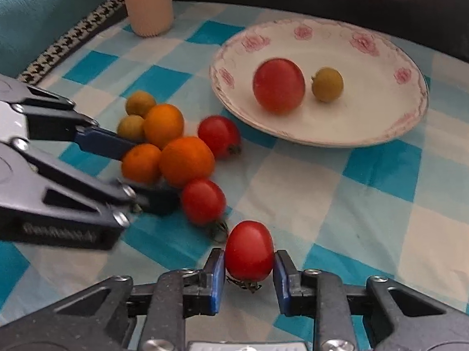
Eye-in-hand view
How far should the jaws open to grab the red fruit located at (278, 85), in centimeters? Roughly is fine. around 4 centimeters
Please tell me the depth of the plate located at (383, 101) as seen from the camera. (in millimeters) around 240 millimeters
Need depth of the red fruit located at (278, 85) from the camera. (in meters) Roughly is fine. around 0.22 meters
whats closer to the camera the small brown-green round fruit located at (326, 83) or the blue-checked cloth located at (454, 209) the blue-checked cloth
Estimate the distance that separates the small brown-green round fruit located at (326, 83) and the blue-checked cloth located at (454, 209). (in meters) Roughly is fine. around 0.14 meters
